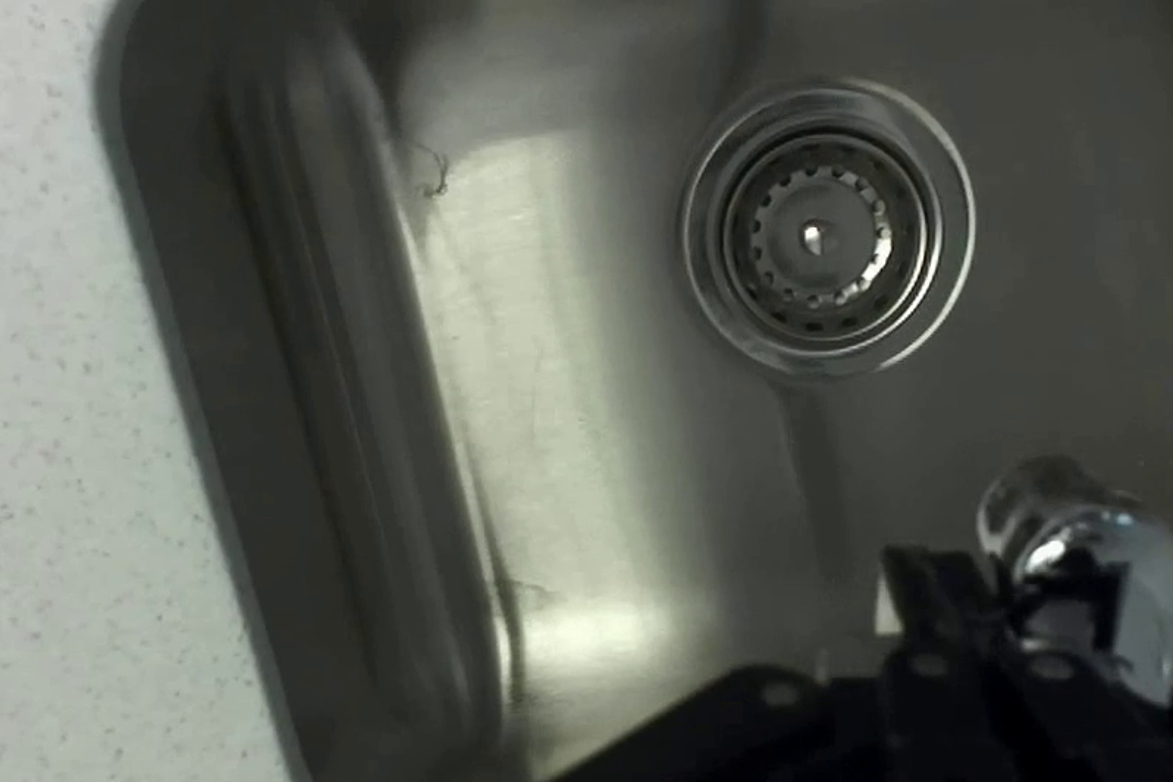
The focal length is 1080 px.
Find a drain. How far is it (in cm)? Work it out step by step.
Pixel: (827, 219)
Opposite edges: (683, 229), (971, 229)
Size in the image = 971 - 683 = 288 px
Actual size ~ 11.7 cm
Depth = focal length * actual size / size in the image = 1080 * 11.7 / 288 = 43.9 cm
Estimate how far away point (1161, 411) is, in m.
0.446
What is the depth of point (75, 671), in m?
0.306
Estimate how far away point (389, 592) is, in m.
0.428
